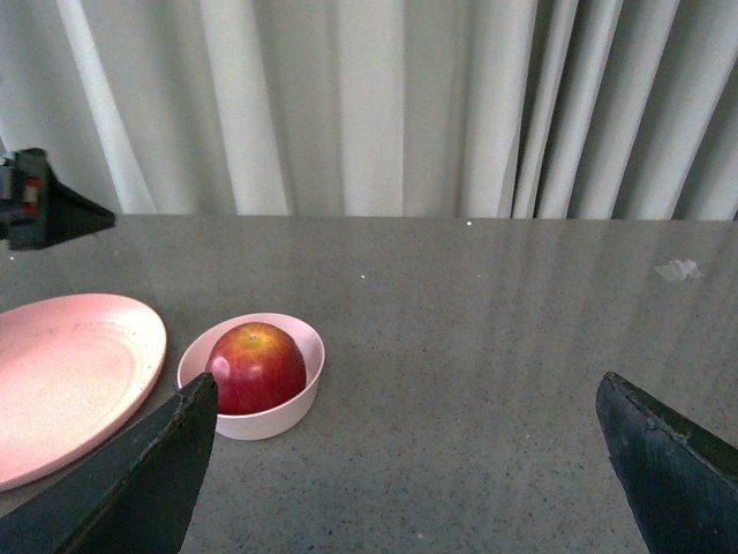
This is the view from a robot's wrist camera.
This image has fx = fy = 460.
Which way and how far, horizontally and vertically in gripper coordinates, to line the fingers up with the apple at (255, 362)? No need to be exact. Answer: The alignment correction needed for the apple at (255, 362) in gripper coordinates is 10 centimetres to the left and 16 centimetres down.
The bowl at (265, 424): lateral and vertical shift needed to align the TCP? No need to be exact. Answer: 9 centimetres to the left and 20 centimetres down in the gripper frame.
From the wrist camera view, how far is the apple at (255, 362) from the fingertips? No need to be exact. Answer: 27 centimetres in a straight line.
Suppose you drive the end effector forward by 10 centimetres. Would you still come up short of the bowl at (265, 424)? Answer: Yes.
